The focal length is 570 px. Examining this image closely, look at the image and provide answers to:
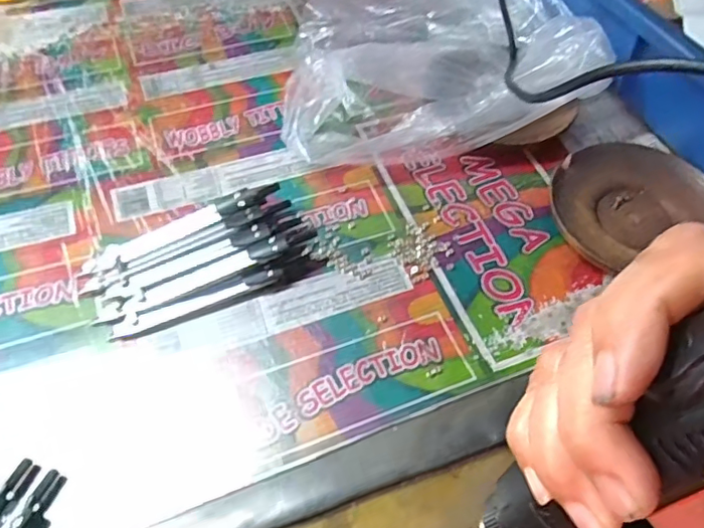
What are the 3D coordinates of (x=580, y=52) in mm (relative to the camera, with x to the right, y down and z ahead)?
(156, -144, 380)

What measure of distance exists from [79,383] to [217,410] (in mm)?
75

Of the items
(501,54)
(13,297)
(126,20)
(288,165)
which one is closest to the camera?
(13,297)

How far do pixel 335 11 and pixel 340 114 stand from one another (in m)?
0.124

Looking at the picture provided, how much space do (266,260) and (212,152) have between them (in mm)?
118

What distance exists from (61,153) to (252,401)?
0.777 feet

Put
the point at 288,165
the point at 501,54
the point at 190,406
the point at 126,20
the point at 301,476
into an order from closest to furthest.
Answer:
1. the point at 301,476
2. the point at 190,406
3. the point at 288,165
4. the point at 501,54
5. the point at 126,20

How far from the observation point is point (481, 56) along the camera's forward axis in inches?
17.94

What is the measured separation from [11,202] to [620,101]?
1.423 ft

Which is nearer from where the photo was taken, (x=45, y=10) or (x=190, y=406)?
(x=190, y=406)

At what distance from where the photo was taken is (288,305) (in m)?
0.338

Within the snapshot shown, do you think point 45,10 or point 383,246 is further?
point 45,10

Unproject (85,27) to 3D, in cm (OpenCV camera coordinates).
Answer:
(-21.9, -19.6, 50.5)

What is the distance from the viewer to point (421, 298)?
0.337 meters

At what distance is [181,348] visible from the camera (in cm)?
32.7

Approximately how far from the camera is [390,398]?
29.8 cm

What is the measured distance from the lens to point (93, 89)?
18.06 inches

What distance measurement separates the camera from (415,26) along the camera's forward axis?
49.0cm

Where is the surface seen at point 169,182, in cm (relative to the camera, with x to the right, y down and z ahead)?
(-12.1, -5.4, 39.9)

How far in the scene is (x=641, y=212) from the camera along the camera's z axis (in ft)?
1.202

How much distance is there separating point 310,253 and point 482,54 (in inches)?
9.06

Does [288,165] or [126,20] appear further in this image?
[126,20]

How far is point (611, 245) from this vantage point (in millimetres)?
347
